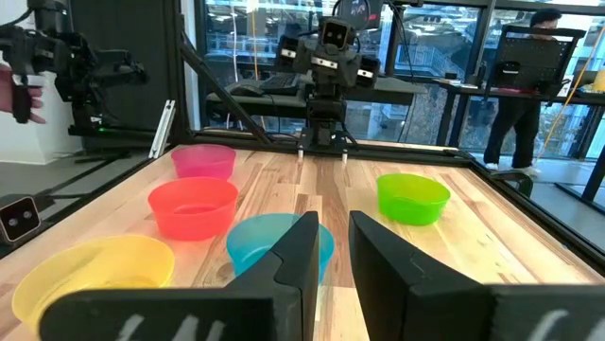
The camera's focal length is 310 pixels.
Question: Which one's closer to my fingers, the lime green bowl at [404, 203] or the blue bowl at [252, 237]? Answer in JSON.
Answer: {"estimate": "blue bowl"}

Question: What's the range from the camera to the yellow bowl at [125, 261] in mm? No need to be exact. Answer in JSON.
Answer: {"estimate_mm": 327}

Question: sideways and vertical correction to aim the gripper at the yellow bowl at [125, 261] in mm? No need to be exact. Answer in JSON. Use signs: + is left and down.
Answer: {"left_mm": 207, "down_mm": 149}

